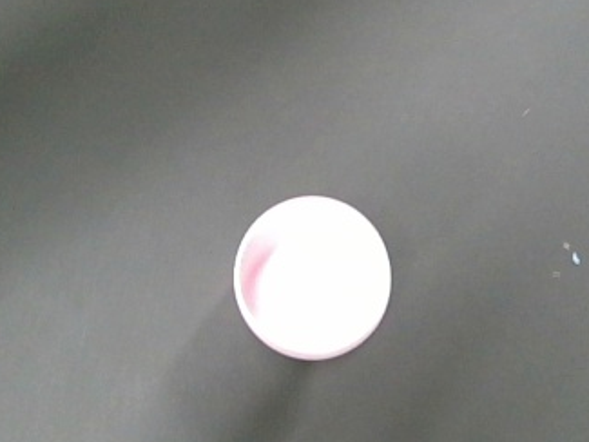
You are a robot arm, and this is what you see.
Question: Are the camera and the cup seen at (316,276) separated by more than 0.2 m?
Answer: Yes.

